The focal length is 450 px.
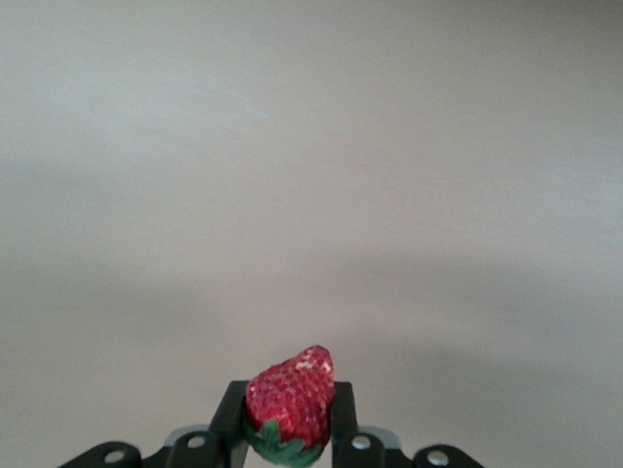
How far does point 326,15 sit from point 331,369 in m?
0.217

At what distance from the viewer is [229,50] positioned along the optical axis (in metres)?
0.279

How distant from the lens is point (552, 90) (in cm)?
27.1

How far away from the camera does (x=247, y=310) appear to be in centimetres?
29.8

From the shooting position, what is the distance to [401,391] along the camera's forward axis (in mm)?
299

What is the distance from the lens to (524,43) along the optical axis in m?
0.269

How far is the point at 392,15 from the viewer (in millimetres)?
271

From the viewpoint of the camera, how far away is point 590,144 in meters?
0.274

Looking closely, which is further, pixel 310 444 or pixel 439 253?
pixel 439 253

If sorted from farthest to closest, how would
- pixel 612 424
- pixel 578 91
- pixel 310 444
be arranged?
pixel 612 424
pixel 578 91
pixel 310 444

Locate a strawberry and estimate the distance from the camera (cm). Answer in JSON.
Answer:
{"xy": [291, 406], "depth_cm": 13.2}

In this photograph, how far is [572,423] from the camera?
0.969 feet

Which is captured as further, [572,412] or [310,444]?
[572,412]

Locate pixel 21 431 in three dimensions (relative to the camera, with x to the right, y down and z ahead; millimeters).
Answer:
(-207, 141, 315)

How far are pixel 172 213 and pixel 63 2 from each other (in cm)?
14.4

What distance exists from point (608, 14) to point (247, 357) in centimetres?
31.2

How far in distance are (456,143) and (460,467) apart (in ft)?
0.705

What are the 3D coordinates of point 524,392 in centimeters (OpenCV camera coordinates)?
(14.5, 10.8, 29.5)
